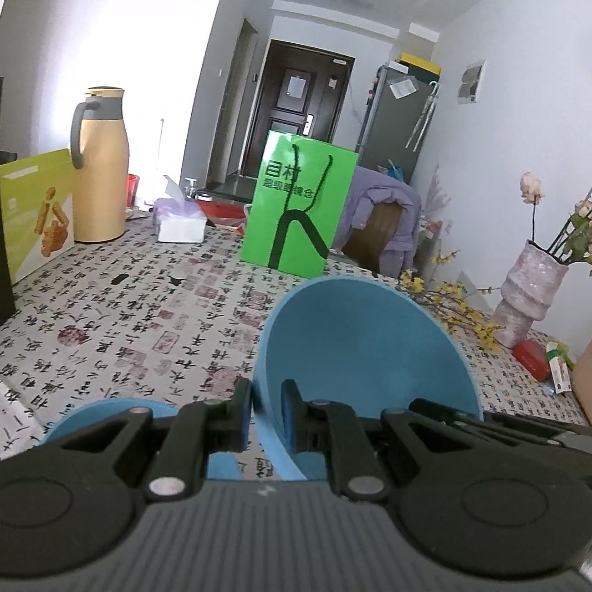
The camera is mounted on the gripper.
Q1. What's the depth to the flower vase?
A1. 615 millimeters

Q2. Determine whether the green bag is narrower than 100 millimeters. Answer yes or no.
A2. no

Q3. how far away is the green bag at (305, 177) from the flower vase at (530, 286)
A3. 573 millimeters

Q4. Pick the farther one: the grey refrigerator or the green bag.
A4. the grey refrigerator

